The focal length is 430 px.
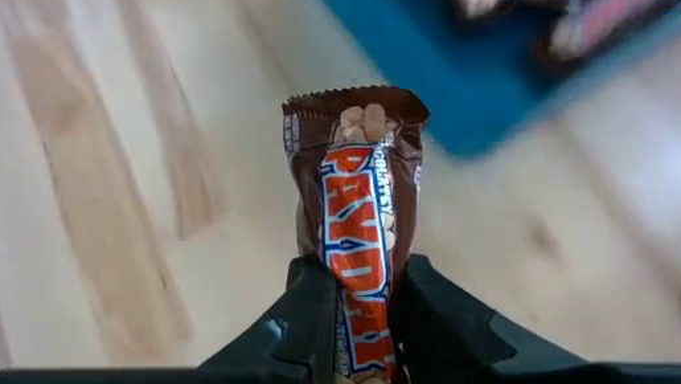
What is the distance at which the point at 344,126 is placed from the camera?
0.104 m

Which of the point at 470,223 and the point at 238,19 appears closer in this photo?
the point at 470,223

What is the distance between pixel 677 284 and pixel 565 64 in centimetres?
11.7

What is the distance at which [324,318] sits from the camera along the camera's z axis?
0.238ft

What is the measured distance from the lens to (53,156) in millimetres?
229

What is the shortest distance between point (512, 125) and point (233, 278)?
15.9 cm

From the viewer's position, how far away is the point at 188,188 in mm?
220

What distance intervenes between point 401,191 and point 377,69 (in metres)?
0.148

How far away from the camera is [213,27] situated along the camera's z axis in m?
0.251

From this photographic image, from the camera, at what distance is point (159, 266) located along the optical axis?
20.7 centimetres

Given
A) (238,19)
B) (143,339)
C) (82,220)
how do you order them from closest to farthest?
1. (143,339)
2. (82,220)
3. (238,19)

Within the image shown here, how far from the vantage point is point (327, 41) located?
9.61 inches

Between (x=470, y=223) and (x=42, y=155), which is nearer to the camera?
(x=470, y=223)

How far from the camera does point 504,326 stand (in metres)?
0.070

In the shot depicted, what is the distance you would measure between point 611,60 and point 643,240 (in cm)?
9.6

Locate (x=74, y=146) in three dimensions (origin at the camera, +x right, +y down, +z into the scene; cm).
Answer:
(-14.4, -2.5, 23.0)

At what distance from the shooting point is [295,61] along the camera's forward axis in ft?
0.791

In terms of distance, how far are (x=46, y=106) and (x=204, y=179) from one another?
10.5 centimetres

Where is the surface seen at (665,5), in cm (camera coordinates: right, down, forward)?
(15.7, -8.9, 21.2)

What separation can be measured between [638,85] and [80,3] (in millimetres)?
321

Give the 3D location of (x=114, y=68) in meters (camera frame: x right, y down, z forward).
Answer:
(-0.129, -0.070, 0.245)

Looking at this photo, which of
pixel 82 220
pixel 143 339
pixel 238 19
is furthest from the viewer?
pixel 238 19
